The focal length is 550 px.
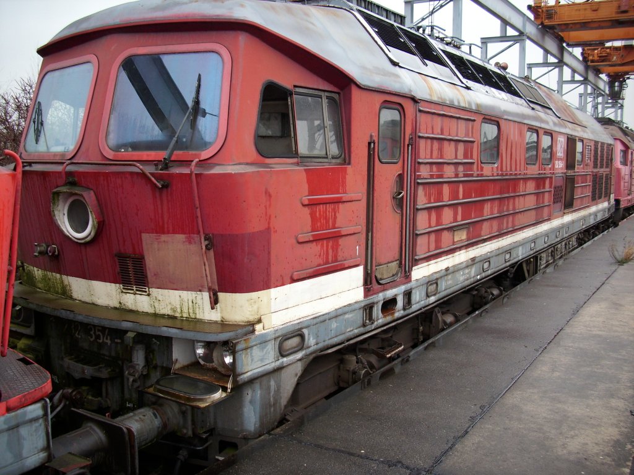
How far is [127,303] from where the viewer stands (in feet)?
12.1

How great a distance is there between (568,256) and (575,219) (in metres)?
0.83

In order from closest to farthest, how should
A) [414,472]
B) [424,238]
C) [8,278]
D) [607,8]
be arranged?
[8,278], [414,472], [424,238], [607,8]

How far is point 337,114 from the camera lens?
407 centimetres

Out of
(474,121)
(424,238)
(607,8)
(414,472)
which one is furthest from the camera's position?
(607,8)

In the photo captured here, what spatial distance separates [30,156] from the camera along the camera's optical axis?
424 centimetres

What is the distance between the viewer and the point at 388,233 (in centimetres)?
464

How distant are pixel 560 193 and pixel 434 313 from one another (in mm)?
5402

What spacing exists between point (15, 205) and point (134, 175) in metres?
0.90

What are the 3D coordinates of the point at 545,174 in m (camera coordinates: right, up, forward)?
(3.75, 1.04, 9.03)

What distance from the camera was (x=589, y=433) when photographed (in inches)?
158

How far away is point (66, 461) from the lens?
2787 mm

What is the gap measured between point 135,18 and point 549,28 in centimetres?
2273

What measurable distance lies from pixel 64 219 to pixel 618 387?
15.6 ft

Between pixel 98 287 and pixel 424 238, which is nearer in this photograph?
pixel 98 287

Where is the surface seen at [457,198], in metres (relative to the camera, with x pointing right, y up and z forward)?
(1.52, 0.42, 5.91)

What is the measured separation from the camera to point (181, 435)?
354 cm

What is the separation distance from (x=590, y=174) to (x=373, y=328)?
10.1 m

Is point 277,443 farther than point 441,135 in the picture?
No

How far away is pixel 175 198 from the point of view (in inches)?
132

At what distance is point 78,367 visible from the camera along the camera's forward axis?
12.5ft

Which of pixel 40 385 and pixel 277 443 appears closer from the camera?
pixel 40 385

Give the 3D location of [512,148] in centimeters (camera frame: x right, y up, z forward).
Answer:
(263, 120, 739)
